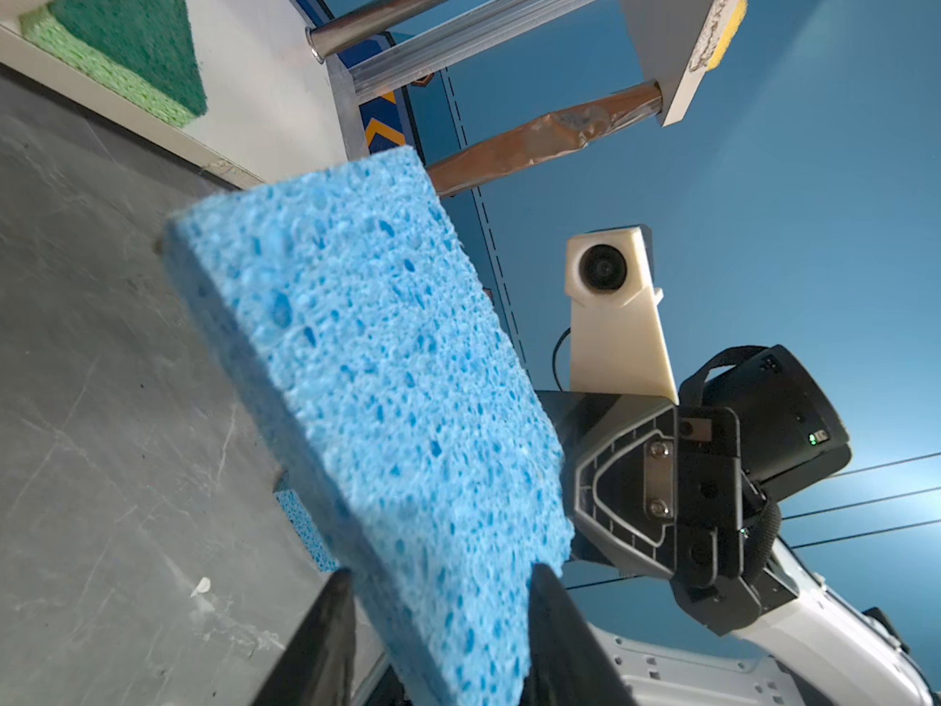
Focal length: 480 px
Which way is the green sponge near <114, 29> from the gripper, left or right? The green sponge near <114, 29>? left.
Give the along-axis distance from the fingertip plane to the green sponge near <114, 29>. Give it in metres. Approximately 0.152 meters.
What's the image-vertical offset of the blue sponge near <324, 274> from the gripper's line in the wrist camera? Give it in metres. That's 0.053 meters up, gripper frame.
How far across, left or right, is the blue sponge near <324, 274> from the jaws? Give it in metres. 0.024 meters to the left.
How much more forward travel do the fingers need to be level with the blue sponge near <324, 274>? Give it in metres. It's 0.025 meters.
